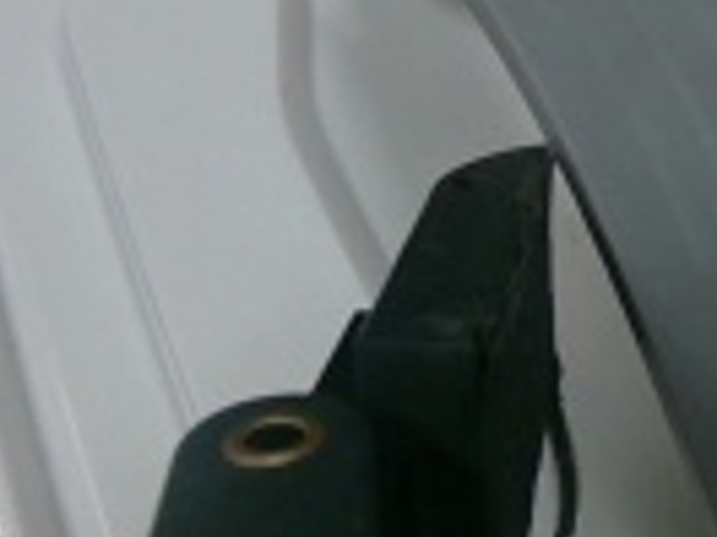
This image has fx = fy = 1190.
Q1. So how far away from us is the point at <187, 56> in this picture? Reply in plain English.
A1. Approximately 9.0 in.

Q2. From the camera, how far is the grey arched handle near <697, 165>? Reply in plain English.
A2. 4.0 in, roughly.

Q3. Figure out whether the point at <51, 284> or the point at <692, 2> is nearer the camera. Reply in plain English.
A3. The point at <692, 2> is the nearer one.

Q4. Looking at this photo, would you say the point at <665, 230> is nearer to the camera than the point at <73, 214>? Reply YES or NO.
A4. YES

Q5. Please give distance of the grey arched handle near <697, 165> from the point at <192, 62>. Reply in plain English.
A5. Approximately 5.6 in.

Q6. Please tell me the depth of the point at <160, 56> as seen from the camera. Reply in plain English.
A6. Somewhere near 9.1 in.

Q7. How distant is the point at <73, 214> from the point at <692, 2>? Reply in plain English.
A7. approx 5.4 in

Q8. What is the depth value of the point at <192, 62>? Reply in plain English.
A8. Roughly 9.0 in.

